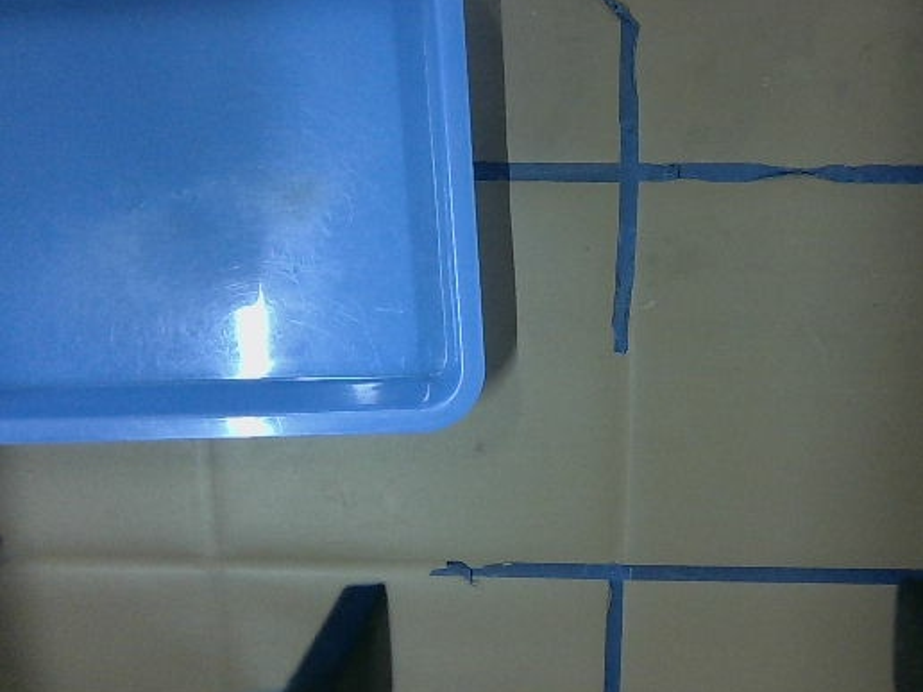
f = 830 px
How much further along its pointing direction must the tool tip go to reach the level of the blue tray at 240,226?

Still 310 millimeters.

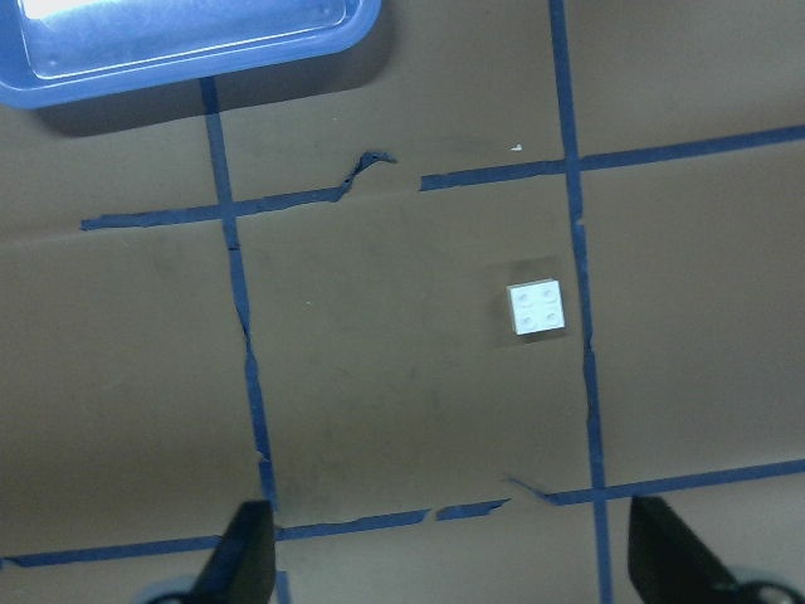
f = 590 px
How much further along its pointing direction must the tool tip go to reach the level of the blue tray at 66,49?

Still 253 millimeters.

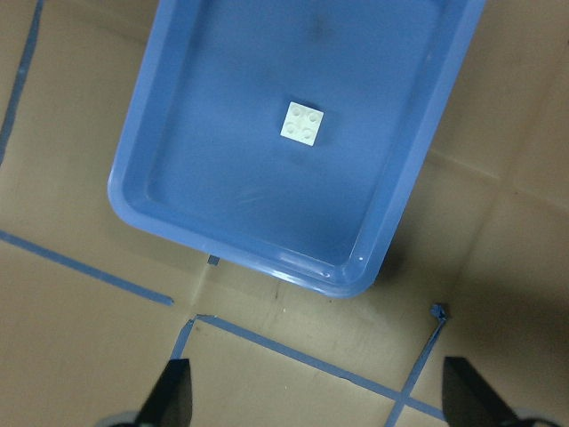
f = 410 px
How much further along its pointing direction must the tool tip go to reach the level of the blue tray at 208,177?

Still 257 millimeters.

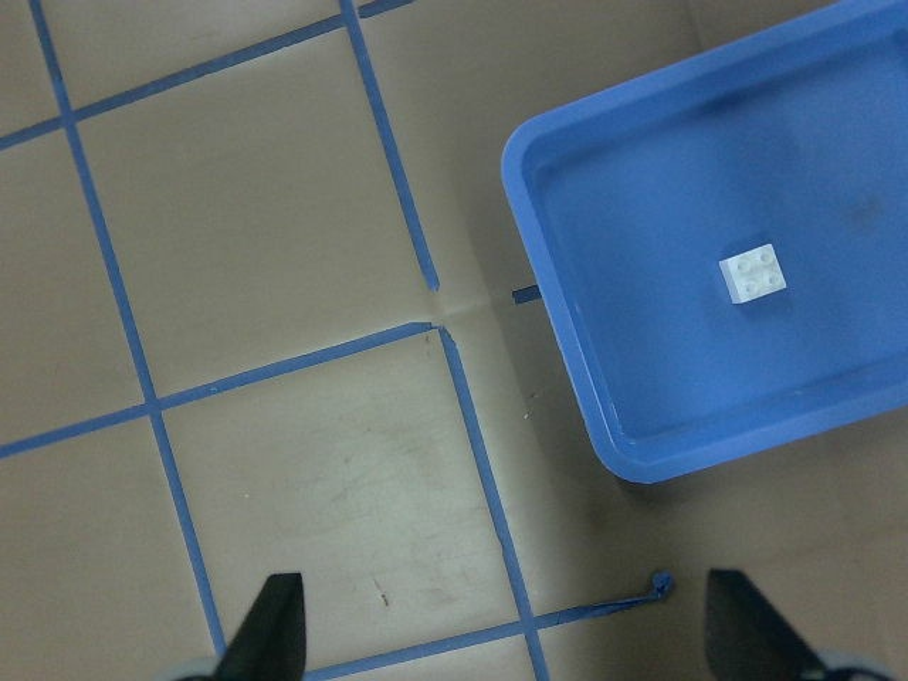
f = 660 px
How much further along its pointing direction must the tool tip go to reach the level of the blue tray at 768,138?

Still 334 millimeters.

